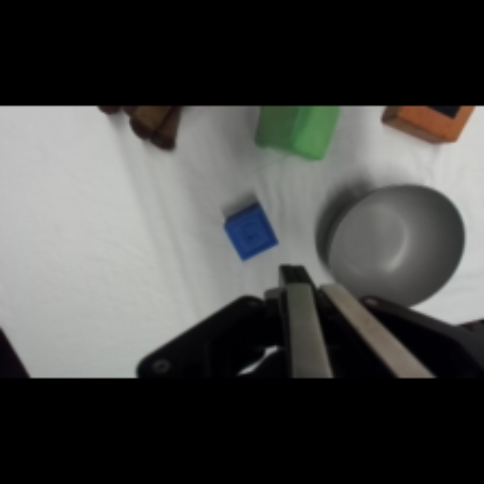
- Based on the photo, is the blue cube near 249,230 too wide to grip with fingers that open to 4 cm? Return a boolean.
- true
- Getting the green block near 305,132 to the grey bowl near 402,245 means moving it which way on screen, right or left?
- right
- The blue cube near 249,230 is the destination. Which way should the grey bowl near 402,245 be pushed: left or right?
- left
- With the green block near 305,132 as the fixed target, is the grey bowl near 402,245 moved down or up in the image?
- up
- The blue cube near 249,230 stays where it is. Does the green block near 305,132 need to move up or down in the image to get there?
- down
